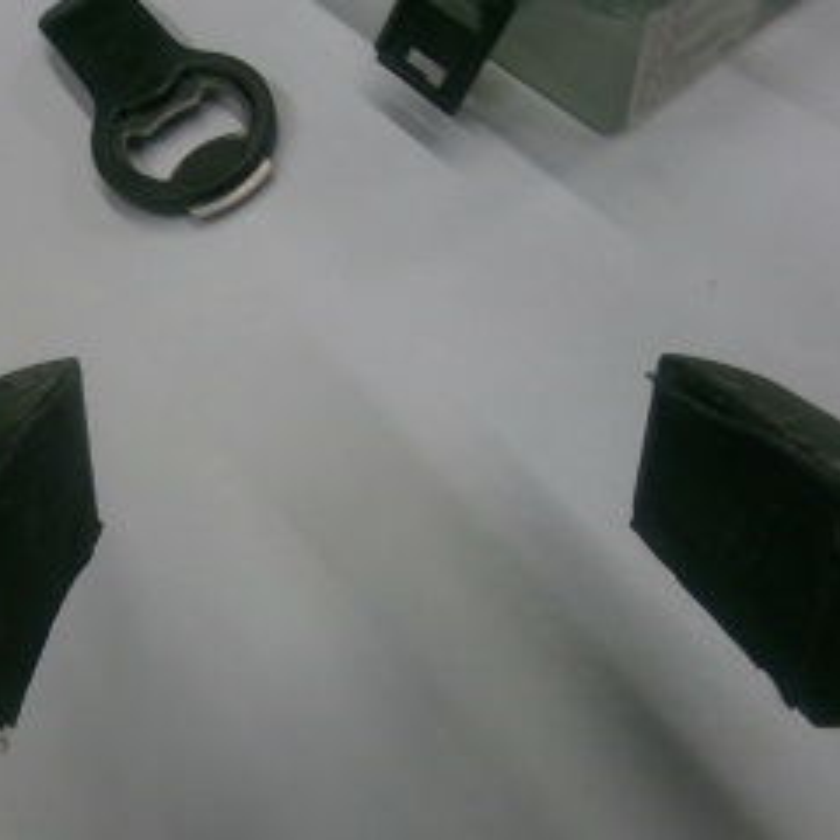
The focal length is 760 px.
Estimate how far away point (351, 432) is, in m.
0.143
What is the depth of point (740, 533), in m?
0.081
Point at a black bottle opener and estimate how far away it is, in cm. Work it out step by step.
Pixel: (148, 78)
Edges: (96, 126), (245, 65)
Span in the image = sqrt((245 - 96)**2 + (126 - 65)**2) = 161 px
Actual span ~ 4.0 cm
Distance = focal length * actual span / span in the image = 760 * 4.0 / 161 = 18.9 cm
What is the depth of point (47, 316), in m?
0.171
